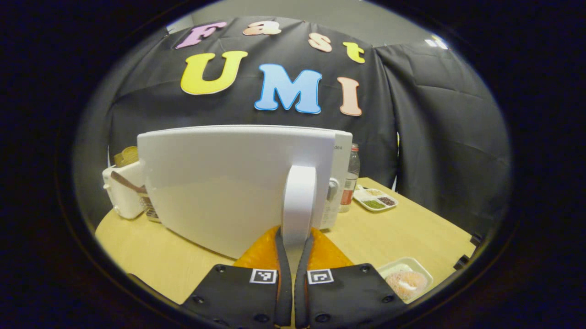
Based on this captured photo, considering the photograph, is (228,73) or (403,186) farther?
(403,186)

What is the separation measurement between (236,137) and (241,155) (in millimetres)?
18

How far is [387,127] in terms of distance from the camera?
0.869 metres

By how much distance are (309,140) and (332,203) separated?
22.9cm

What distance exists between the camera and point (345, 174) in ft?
0.926

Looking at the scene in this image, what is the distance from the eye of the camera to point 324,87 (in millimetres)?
743

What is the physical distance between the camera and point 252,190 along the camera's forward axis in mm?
128

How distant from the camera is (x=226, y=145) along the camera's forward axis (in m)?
0.117

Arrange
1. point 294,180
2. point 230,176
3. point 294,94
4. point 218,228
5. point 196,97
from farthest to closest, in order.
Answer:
point 294,94
point 196,97
point 218,228
point 230,176
point 294,180

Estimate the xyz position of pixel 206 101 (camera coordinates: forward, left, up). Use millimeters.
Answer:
(549, 421, 362)

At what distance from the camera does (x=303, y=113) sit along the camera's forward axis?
0.753 m

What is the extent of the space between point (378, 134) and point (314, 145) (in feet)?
3.337

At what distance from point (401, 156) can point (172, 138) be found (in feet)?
3.767

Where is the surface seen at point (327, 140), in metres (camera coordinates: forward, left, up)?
(0.111, -0.027, 0.024)

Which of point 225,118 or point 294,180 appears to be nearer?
point 294,180

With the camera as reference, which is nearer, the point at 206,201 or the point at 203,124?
the point at 206,201

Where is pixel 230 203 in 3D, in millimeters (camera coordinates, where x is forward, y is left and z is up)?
(135, 64, -42)

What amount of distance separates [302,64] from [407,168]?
101.0cm

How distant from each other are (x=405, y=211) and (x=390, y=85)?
108.2 centimetres

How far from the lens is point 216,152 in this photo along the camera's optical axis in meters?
0.119

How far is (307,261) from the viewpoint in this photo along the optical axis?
2.93 inches

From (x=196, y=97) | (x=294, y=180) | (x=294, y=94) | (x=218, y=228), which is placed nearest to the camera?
(x=294, y=180)

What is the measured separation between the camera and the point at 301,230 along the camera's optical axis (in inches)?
3.85
